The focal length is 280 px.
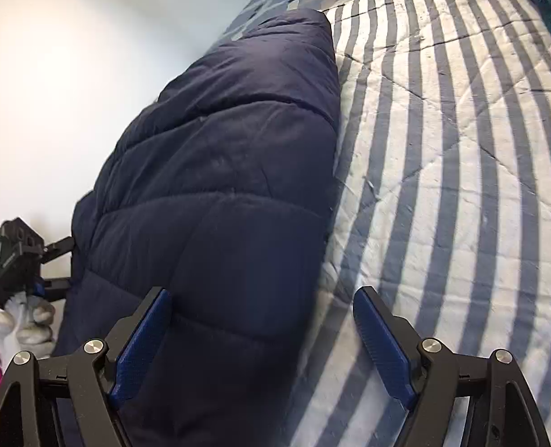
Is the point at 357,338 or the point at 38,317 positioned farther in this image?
the point at 38,317

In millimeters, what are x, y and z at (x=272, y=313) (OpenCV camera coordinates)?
(-1, 39, 117)

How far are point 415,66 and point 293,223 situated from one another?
0.514ft

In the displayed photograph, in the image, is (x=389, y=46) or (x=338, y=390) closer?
(x=338, y=390)

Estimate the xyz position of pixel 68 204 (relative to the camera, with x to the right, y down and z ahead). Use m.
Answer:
(-0.401, -0.034, 0.432)

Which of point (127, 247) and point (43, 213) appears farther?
point (43, 213)

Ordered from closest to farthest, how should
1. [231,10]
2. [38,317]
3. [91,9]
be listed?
[38,317] → [91,9] → [231,10]

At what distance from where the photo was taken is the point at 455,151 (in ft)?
0.41

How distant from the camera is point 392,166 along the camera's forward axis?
5.79 inches

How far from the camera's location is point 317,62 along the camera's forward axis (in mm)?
174

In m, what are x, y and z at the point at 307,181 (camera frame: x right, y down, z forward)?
(0.017, -0.022, 0.142)

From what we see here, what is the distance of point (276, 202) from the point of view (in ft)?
0.44

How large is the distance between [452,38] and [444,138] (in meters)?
0.11

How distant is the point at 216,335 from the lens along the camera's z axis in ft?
0.38

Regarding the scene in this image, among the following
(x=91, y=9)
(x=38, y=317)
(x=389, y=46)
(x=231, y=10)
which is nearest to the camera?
(x=389, y=46)

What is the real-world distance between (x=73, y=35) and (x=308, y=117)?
22.28 inches

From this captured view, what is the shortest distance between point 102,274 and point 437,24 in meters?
0.35

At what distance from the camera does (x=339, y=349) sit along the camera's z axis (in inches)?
4.75

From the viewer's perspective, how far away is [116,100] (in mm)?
469

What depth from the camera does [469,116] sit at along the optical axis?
125 millimetres

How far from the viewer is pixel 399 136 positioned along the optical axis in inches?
5.98

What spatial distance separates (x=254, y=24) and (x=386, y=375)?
0.59 meters

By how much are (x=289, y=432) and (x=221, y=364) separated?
0.05 m
